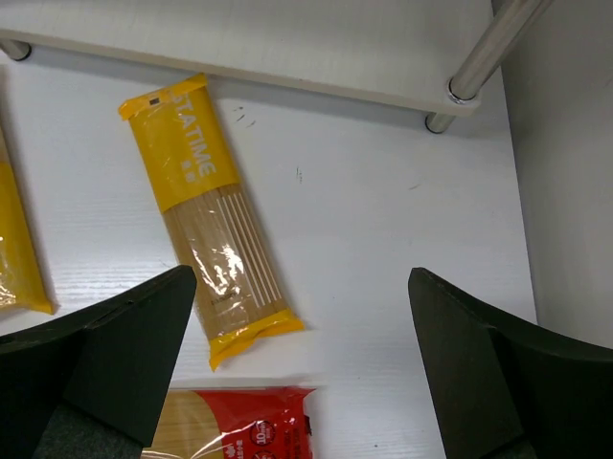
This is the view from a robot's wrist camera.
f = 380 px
1. Estimate the true distance between the point at <83, 365> and the point at <266, 372>. (in m) Tell me briefly.
Approximately 0.289 meters.
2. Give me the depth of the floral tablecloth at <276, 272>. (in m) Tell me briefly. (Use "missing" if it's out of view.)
missing
3. Point to a slick yellow pack, then give the depth in m. (Use "missing" if it's out of view.)
<213, 224>, 0.350 meters
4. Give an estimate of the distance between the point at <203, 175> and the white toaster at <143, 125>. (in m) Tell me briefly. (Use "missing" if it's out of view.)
missing
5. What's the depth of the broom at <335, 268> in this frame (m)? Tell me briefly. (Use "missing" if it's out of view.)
missing
